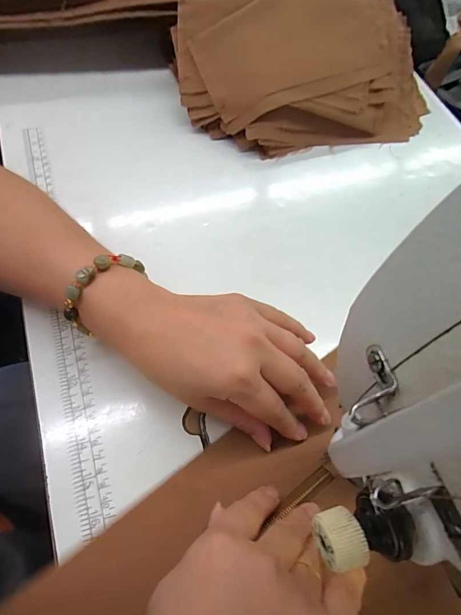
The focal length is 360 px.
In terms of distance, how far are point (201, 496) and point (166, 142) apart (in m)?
0.38

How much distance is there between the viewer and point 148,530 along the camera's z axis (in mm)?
212

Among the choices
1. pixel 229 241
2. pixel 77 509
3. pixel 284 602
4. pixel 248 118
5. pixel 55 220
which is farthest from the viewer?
pixel 229 241

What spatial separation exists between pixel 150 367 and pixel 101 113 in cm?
33.9

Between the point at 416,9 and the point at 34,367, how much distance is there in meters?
1.02

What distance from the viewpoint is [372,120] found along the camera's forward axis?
1.492ft

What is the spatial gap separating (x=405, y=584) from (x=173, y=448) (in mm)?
176

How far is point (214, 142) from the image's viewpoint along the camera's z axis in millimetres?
433

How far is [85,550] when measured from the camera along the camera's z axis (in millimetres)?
199

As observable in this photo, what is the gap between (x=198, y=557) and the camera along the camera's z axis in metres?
0.14

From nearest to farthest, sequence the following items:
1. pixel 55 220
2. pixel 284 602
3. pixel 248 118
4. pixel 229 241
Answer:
pixel 284 602
pixel 55 220
pixel 248 118
pixel 229 241

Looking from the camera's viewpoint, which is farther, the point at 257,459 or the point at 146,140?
the point at 146,140

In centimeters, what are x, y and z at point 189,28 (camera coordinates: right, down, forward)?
(-4.9, -29.3, 43.8)

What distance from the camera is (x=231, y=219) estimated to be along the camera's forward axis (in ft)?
1.55

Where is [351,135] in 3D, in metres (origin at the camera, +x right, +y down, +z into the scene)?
(0.133, -0.187, 0.453)

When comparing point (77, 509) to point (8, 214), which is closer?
point (77, 509)

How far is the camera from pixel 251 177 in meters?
0.43

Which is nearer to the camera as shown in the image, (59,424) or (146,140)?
(59,424)

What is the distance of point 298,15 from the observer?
41.5cm

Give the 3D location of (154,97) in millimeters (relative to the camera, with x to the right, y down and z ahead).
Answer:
(-93, -238, 460)

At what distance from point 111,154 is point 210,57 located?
5.64 inches

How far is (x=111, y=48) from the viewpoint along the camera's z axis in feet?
1.73

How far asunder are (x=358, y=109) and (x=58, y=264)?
1.231 feet
